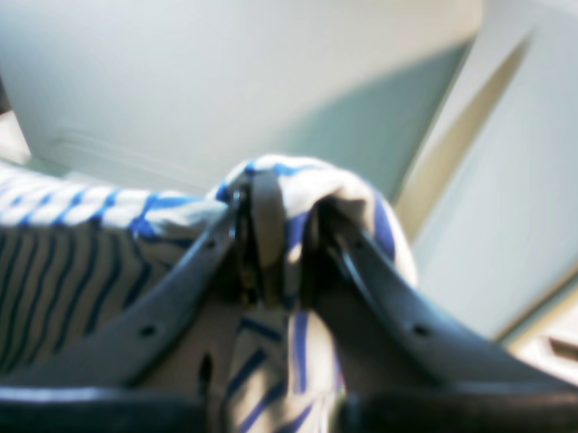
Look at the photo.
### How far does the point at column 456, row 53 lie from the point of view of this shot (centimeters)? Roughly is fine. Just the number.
36

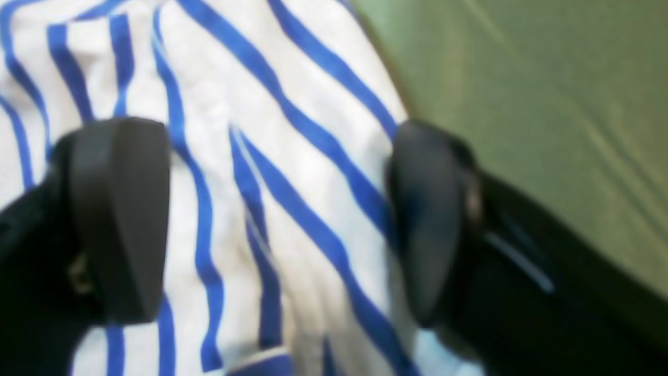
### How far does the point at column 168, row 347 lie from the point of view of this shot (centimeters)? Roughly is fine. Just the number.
12

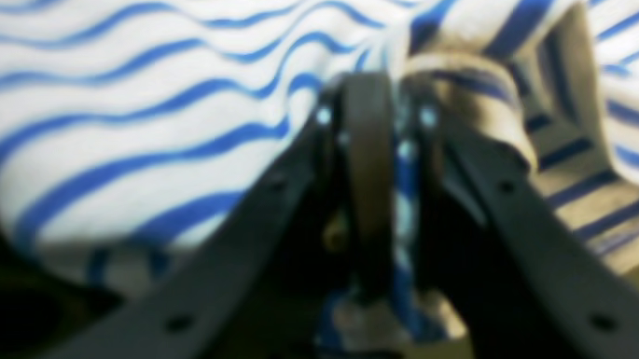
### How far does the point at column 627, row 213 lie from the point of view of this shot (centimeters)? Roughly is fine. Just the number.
16

